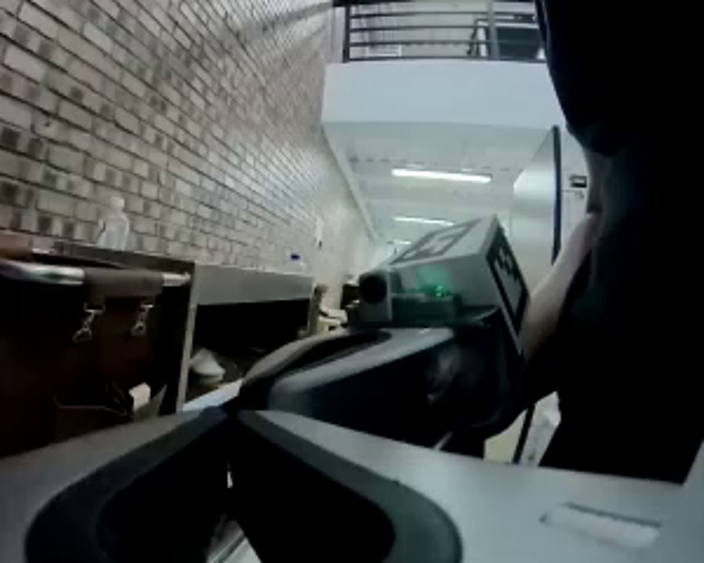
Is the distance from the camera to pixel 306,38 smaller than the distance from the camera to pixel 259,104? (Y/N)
N
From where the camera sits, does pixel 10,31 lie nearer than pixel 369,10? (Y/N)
Y
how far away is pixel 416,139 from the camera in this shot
About 3.40 m
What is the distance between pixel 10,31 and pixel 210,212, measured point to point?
About 1.05 m
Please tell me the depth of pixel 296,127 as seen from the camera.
About 2.44 m
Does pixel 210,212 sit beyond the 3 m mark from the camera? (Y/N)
N
